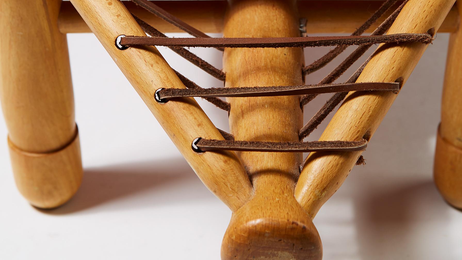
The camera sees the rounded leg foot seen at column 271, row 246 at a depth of 678 mm.
